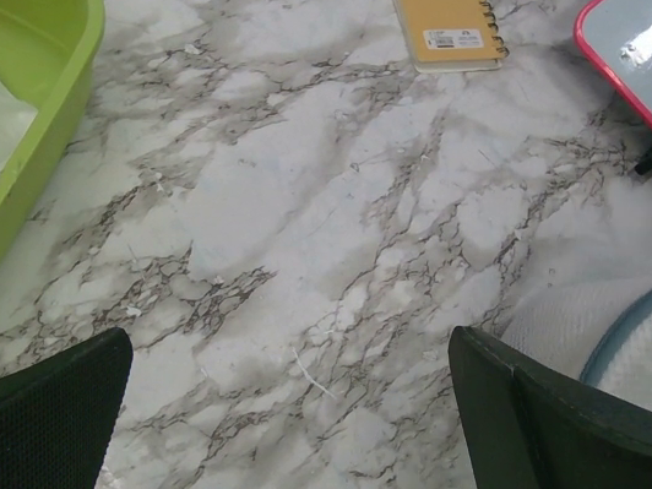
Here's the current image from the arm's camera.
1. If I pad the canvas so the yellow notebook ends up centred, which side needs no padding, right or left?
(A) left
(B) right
A
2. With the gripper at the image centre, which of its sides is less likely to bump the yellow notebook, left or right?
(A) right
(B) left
B
